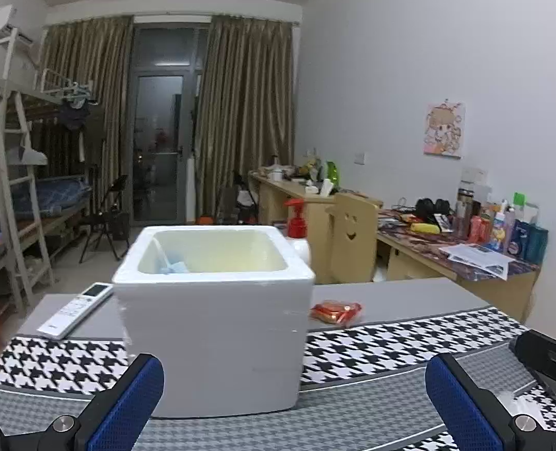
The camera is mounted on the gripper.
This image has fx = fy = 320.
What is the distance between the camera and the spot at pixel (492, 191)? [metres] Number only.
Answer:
1.187
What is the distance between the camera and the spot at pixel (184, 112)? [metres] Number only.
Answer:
3.543
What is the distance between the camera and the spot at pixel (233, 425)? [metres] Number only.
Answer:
0.266
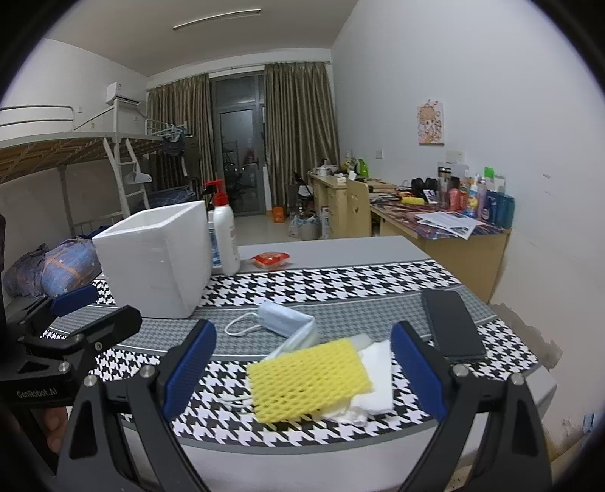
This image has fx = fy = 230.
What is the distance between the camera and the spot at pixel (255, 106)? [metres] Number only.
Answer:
3.199
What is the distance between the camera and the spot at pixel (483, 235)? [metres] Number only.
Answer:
0.654
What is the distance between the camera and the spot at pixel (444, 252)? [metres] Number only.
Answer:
0.683
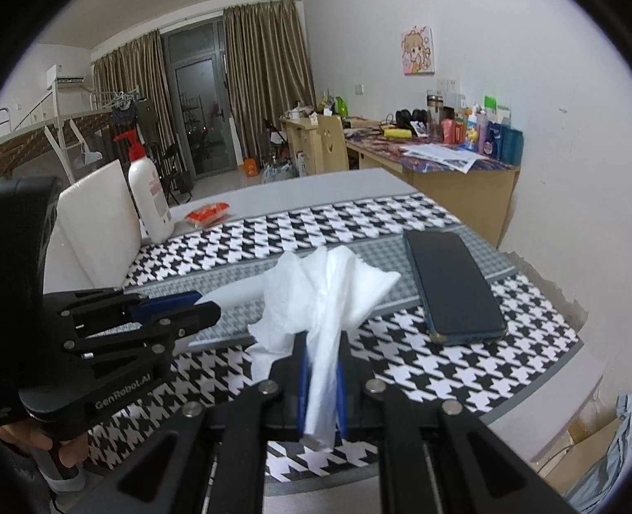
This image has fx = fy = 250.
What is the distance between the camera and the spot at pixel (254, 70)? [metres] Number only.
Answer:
2.682
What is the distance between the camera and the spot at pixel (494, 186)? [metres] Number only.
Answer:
0.692
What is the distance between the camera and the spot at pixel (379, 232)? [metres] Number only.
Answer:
0.312
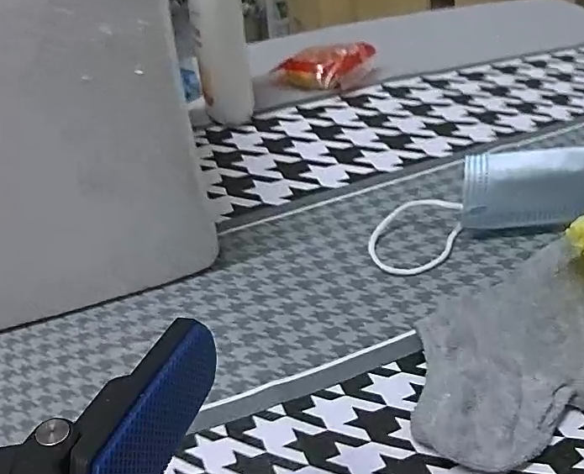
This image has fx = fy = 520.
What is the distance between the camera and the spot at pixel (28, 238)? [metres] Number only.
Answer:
0.220
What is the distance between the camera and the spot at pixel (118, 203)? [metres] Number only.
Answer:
0.225
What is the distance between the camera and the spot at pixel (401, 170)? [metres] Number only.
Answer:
0.305
